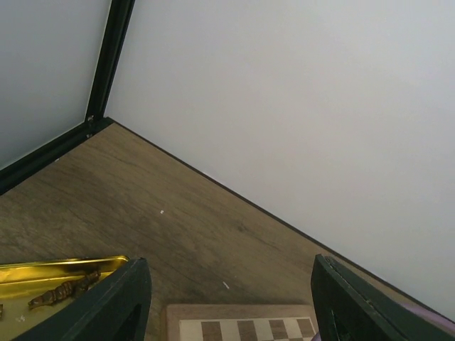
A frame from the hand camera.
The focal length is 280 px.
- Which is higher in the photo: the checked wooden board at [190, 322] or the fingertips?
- The fingertips are higher in the photo.
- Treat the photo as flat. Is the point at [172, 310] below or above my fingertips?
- The point at [172, 310] appears below the fingertips in the photo.
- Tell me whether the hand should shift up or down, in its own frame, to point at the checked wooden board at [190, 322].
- Move down.
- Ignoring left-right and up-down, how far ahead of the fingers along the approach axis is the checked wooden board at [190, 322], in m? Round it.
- Approx. 0.20 meters.
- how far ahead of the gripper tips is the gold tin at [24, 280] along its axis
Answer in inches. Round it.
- 7 inches in the pointing direction.
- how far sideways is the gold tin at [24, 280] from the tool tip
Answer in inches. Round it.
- 10 inches to the left, more or less.
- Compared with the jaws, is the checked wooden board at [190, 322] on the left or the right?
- Left, that's it.
